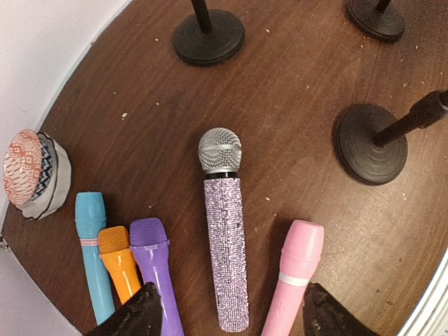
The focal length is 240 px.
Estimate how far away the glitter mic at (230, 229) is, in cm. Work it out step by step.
Physical size ≈ 4.0 cm
Edge pixels: (207, 230), (244, 229)
Size in pixels = √((244 − 207)² + (230 − 229)²) = 37 px
Depth = focal length × physical size ÷ size in pixels = 240 × 4.0 ÷ 37 = 25.9 cm
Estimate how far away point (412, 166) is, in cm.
26.5
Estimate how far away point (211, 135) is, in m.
0.25
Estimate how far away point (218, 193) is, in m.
0.25
